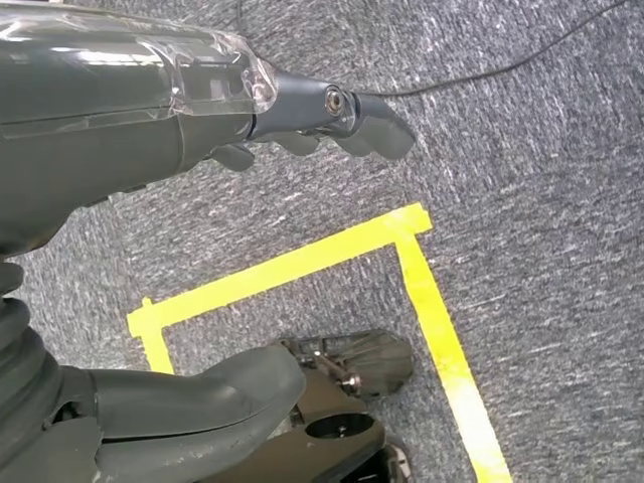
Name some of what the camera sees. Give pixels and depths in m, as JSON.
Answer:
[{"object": "carpet", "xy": [592, 201], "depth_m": 0.686}]

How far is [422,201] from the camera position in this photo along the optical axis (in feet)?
2.463

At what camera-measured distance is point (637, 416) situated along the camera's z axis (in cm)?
66.1

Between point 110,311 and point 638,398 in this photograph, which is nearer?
point 638,398

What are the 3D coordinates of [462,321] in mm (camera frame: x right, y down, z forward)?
(234, 134, 725)

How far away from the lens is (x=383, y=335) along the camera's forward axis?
75.3cm

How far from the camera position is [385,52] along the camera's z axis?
774mm

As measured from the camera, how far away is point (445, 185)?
0.743 meters

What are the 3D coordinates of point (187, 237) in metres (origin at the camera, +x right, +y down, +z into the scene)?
(-0.269, -0.007, 0.865)

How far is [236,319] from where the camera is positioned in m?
0.843

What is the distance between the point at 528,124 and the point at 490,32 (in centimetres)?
17.1

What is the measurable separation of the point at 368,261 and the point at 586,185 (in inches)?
14.45

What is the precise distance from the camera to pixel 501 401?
706 millimetres

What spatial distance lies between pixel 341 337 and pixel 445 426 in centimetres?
22.7

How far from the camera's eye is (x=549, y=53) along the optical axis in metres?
0.711

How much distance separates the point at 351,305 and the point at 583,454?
43.1cm
